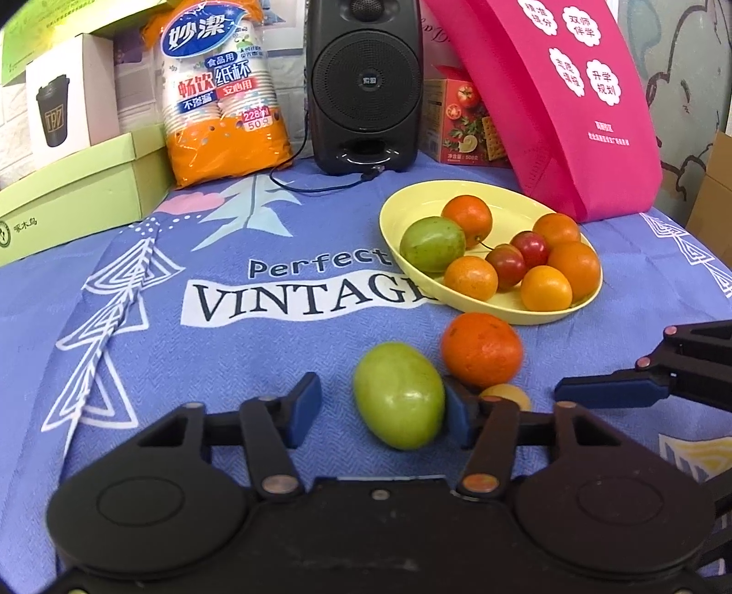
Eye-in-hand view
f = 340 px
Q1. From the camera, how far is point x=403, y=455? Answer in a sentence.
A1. The depth of point x=403, y=455 is 13.1 centimetres.

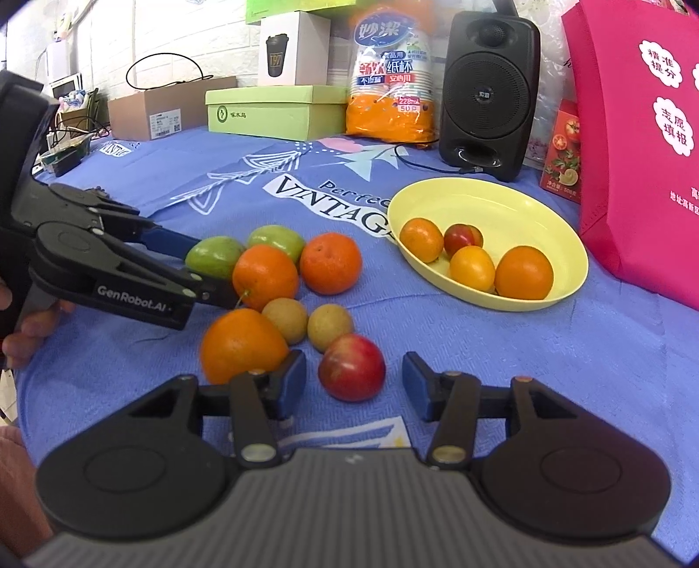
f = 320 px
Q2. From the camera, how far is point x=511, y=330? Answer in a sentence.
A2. The depth of point x=511, y=330 is 18.6 centimetres.

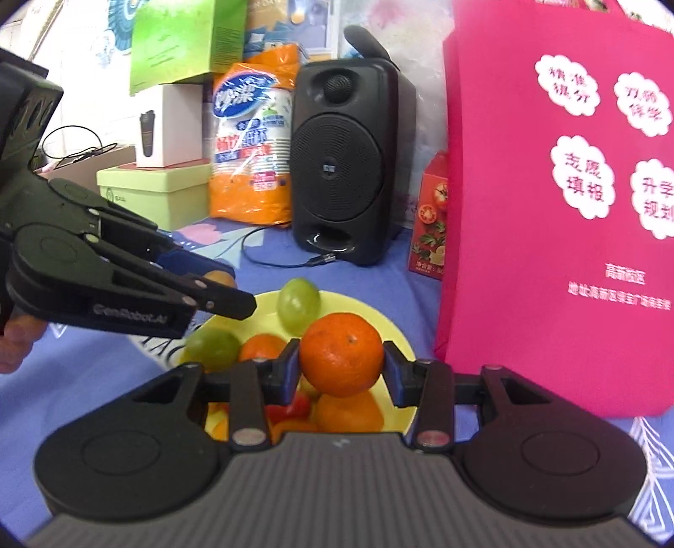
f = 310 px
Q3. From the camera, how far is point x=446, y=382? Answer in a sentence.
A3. The depth of point x=446, y=382 is 8.1 centimetres.

